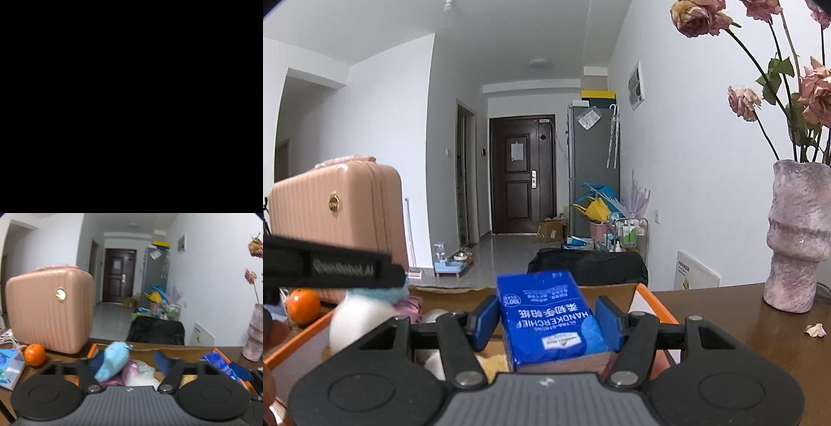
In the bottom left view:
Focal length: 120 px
Q1. Where along the depth axis is the light blue plush toy at x=113, y=360, counting from the camera? Roughly is fine.
A1. approx. 178 mm

Q2. Estimate depth: the pink ribbed suitcase at x=49, y=311. Roughly is fine.
A2. approx. 262 mm

Q3. How much distance lies between the white bag at x=143, y=378 and the orange-edged cardboard box at x=180, y=349, point to point? Roughly is fine.
A3. approx. 130 mm

Q4. Work out how far the spot at x=103, y=334 is from the camera's viewpoint. Roughly is fine.
A4. approx. 2224 mm

Q5. What distance separates the light blue plush toy at x=113, y=360 from the spot at x=142, y=221? Roughly is fine.
A5. approx. 3655 mm

Q6. Quick one: depth of the white bag at x=143, y=378? Roughly is fine.
A6. approx. 212 mm

